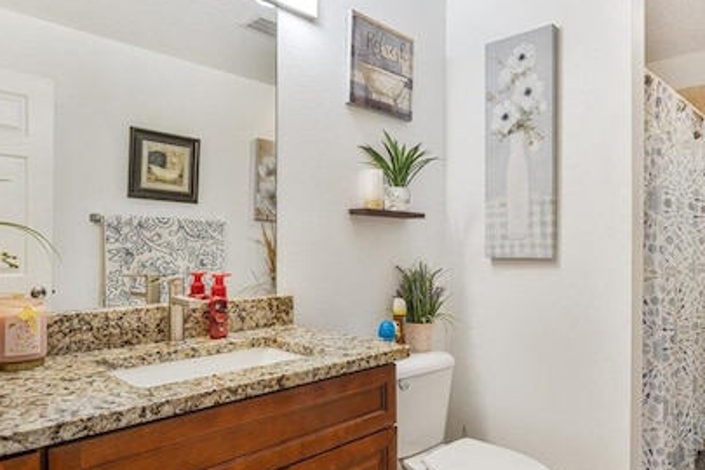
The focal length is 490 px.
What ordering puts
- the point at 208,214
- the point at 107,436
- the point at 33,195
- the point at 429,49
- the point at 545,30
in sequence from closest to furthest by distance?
the point at 107,436 < the point at 33,195 < the point at 208,214 < the point at 545,30 < the point at 429,49

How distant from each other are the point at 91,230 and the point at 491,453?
1445 millimetres

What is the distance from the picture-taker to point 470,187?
2.18 metres

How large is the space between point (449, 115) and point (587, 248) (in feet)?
2.93

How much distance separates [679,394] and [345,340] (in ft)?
5.62

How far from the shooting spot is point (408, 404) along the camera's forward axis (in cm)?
174

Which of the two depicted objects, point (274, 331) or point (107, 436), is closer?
point (107, 436)

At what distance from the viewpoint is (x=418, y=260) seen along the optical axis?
85.1 inches

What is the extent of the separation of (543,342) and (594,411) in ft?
1.03

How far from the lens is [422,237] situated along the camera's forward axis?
7.16ft

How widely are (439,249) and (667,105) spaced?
1.18 m

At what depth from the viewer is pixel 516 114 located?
1.99 m

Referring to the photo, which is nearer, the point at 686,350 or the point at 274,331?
the point at 274,331

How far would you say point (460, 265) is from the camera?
2.22 metres

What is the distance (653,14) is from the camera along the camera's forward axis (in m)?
2.44

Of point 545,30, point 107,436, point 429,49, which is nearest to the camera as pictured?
point 107,436

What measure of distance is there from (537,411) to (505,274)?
0.57 m

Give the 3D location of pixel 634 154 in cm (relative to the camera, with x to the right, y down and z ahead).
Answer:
(101, -29, 166)

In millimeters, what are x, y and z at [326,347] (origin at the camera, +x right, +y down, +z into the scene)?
(-62, 299, 1319)

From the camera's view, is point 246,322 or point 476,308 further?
point 476,308

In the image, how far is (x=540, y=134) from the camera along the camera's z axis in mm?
1899

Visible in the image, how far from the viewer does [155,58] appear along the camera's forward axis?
1.51 m

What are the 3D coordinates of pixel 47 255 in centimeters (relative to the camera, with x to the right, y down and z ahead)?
(-74, 5, 132)
